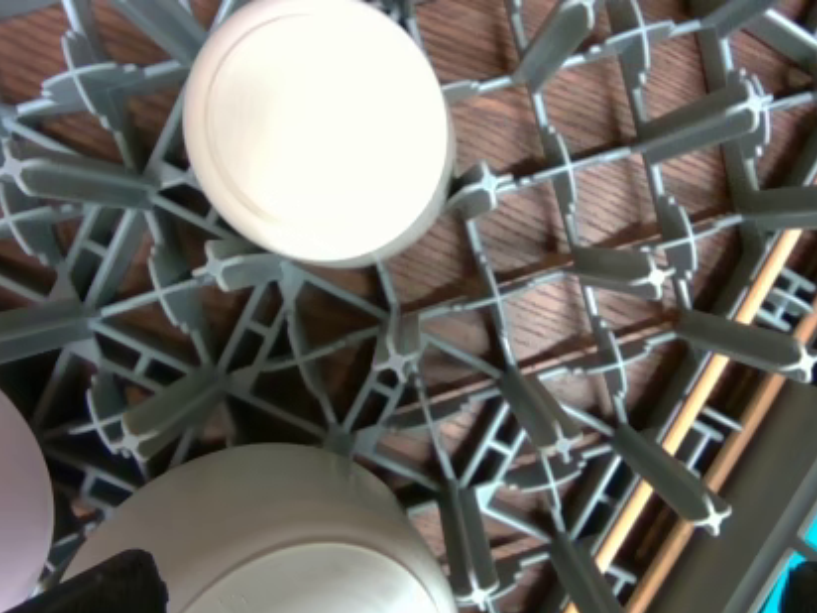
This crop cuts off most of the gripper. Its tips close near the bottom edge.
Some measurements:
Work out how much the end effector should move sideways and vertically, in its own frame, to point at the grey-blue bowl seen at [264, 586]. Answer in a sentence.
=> Aligning the claw with the grey-blue bowl seen at [264, 586] in the gripper frame takes 5.0 cm to the left and 4.7 cm down.
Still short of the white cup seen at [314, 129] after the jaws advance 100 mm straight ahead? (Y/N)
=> N
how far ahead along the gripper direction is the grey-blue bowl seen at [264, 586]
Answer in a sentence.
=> For the fingertips to be even with the grey-blue bowl seen at [264, 586], the arm must advance 4.6 cm.
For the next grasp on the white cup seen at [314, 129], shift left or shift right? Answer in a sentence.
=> The side of the gripper that the white cup seen at [314, 129] is on is the left.
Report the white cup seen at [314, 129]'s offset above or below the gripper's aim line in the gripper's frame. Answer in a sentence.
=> For the arm to point straight at the white cup seen at [314, 129], its up/down shift in gripper coordinates is 5.6 cm up.
